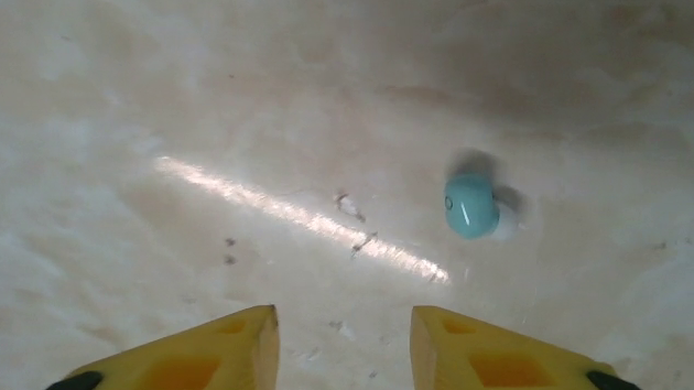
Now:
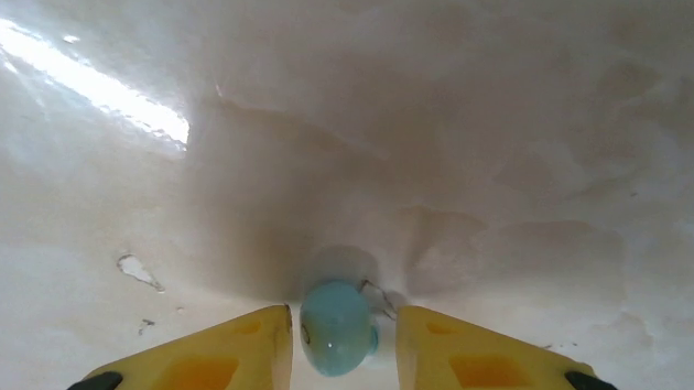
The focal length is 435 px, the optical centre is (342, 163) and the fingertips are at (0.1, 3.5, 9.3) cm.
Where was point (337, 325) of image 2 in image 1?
[470, 204]
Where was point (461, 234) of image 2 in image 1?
[548, 146]
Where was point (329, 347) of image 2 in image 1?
[465, 217]
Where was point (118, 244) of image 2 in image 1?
[337, 189]
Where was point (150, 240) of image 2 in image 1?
[355, 183]
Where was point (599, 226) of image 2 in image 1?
[655, 123]
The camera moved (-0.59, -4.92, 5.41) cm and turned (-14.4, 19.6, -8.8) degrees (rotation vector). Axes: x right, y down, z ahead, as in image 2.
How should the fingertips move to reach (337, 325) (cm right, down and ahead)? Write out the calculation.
In image 1: (470, 204)
Lens distortion: small
With the camera's turn undone = (470, 204) rotated by (14.4, -19.6, 8.8) degrees = (319, 101)
Shift in y = 101 - 325 = -224 px
Pixels from centre = 101 - 163 = -62 px
Depth = (focal length · move down - pixels from centre · move ahead) / shift = (435 · (-4.92) - (-62) · 5.41) / (-224) = (-2140.2 - (-335.42)) / (-224) = -1804.78 / (-224) = 8.1 cm
Right of the camera = (x - centre x) · depth / focal length = (337 - 342) · 8.1 / 435 = -0.1 cm
Down from the camera = (y - centre y) · depth / focal length = (325 - 163) · 8.1 / 435 = 3.0 cm
From the fingertips = (right, down, depth) - fingertips = (-0.1, 3.0, 8.1) - (0.1, 3.5, 9.3) = (-0.2, -0.5, -1.2) cm
Between the fingers? maybe
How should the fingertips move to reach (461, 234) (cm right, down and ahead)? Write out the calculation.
In image 1: (548, 146)
Lens distortion: small
With the camera's turn undone = (548, 146) rotated by (14.4, -19.6, 8.8) degrees = (398, 59)
Shift in y = 59 - 234 = -175 px
Pixels from centre = 59 - 163 = -104 px
Depth = (focal length · move down - pixels from centre · move ahead) / shift = (435 · (-4.92) - (-104) · 5.41) / (-175) = (-2140.2 - (-562.64)) / (-175) = -1577.56 / (-175) = 9.0 cm
Right of the camera = (x - centre x) · depth / focal length = (461 - 342) · 9.0 / 435 = 2.5 cm
Down from the camera = (y - centre y) · depth / focal length = (234 - 163) · 9.0 / 435 = 1.5 cm
From the fingertips = (right, down, depth) - fingertips = (2.5, 1.5, 9.0) - (0.1, 3.5, 9.3) = (2.4, -2.0, -0.3) cm
Between the fingers? no
